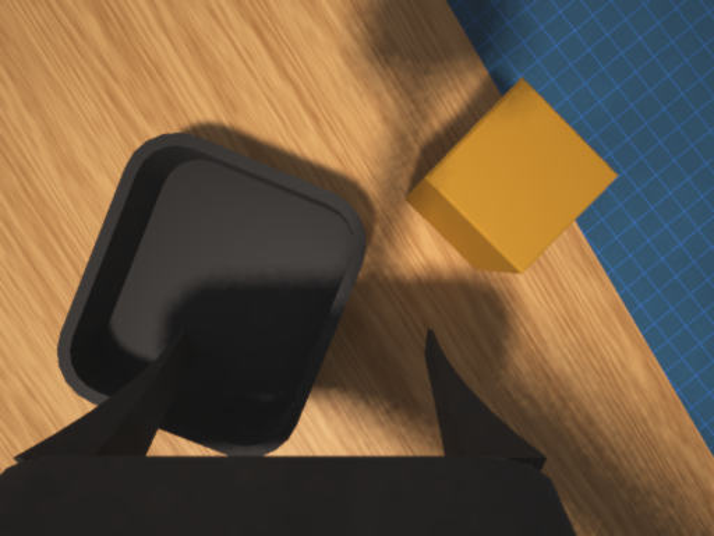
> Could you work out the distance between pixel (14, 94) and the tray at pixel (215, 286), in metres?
0.124m
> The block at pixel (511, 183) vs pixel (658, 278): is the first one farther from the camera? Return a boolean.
False
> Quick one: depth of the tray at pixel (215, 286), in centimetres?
16.0cm
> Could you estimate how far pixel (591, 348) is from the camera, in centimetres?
16.8cm
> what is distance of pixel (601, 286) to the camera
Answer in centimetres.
16.7cm
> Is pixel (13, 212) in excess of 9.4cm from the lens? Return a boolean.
True
